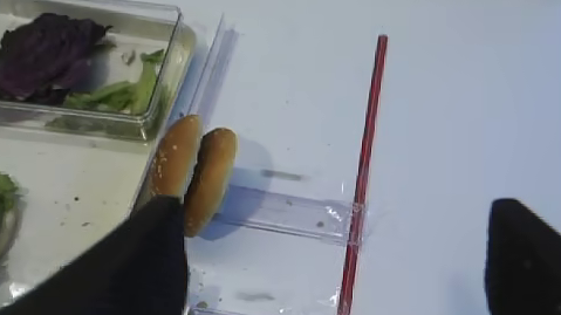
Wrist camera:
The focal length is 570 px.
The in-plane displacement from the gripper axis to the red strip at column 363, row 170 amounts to 2.8 centimeters right and 20.8 centimeters down.
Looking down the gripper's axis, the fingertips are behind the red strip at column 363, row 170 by 38.3 centimeters.
